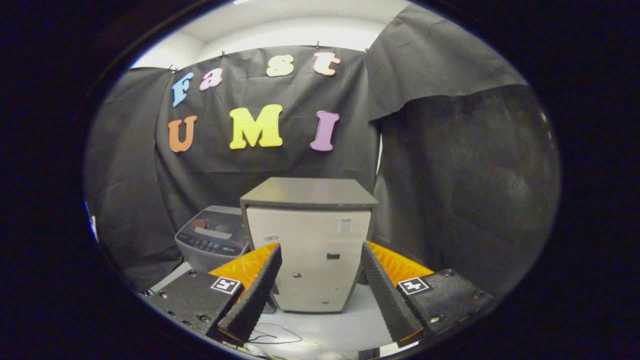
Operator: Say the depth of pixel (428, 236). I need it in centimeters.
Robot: It's 54.3 cm away.
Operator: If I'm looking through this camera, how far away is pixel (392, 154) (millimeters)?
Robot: Maybe 838 mm.
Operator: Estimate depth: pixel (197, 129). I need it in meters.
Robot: That's 0.824 m.
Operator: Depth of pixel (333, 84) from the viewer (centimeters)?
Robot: About 90.9 cm from the camera.
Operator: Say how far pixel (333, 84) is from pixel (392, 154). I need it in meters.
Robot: It's about 0.670 m.
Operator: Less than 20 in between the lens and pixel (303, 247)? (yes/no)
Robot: Yes.
